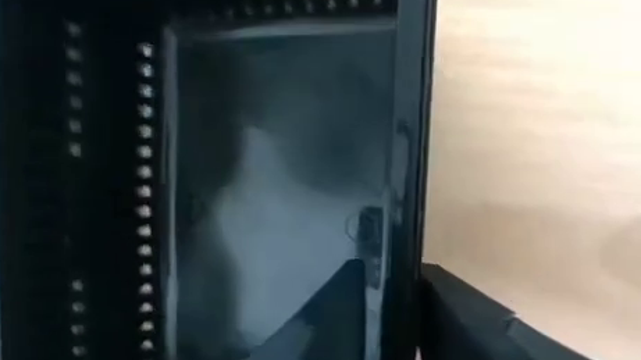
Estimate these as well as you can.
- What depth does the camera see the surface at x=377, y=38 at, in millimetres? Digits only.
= 155
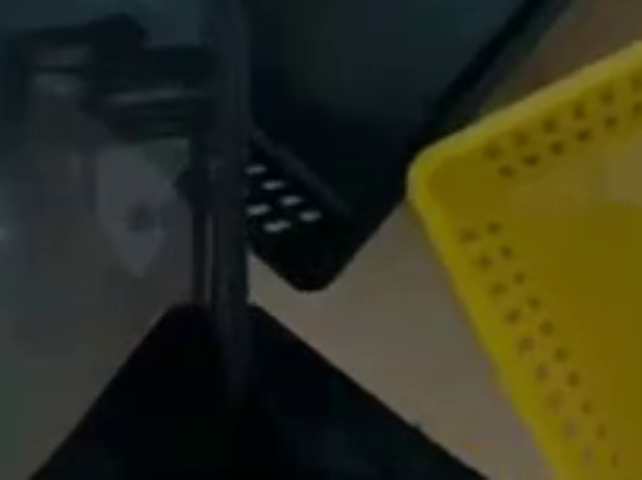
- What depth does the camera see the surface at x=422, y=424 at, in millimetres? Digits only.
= 302
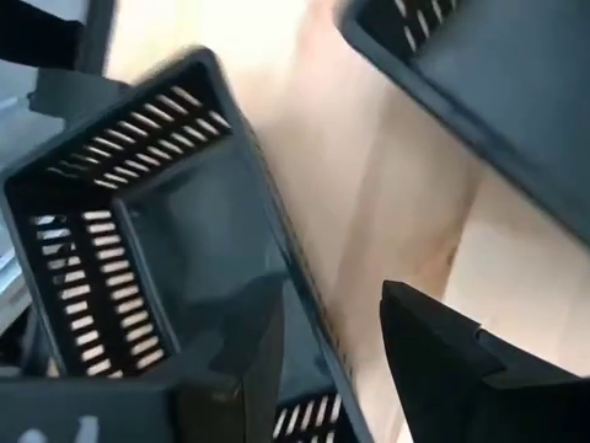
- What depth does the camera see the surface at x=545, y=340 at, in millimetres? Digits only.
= 155
